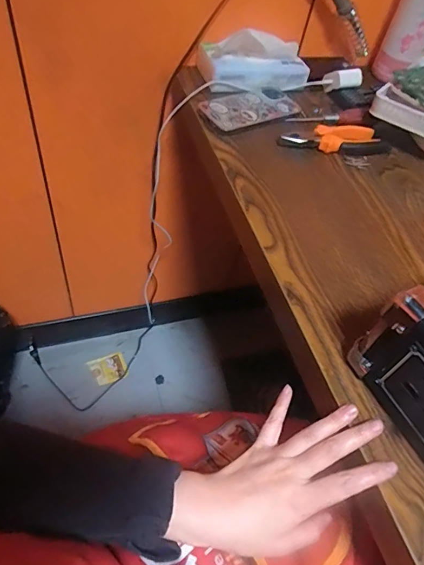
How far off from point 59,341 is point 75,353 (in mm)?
52

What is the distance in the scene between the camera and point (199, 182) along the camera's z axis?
2.770 feet

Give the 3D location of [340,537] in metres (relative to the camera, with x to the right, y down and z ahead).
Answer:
(0.119, 0.236, 0.382)

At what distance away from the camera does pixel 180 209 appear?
89.5 cm

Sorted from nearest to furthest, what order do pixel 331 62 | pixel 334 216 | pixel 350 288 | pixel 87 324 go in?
1. pixel 350 288
2. pixel 334 216
3. pixel 331 62
4. pixel 87 324

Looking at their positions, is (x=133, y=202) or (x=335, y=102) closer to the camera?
(x=335, y=102)

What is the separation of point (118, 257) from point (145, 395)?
0.365 meters

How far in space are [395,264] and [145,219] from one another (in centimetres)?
60.5

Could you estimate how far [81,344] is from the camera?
3.701ft

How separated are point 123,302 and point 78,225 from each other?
273 mm

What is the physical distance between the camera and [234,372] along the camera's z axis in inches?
44.14

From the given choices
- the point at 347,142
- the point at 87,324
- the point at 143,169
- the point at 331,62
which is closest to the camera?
the point at 347,142

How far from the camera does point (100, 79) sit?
1.990 ft

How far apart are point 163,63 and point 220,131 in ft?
0.728

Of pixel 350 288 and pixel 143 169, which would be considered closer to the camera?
pixel 350 288

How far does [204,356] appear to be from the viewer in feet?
3.770

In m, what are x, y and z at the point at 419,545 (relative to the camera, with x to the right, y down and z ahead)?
(0.144, 0.183, 0.287)

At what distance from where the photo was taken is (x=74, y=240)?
3.053 ft

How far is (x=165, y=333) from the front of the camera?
1.165m

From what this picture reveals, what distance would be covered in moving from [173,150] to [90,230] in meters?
0.289

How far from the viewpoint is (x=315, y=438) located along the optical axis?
0.329 meters

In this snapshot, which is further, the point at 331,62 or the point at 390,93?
the point at 331,62

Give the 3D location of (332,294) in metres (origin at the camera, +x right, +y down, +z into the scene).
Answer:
(0.120, 0.012, 0.413)
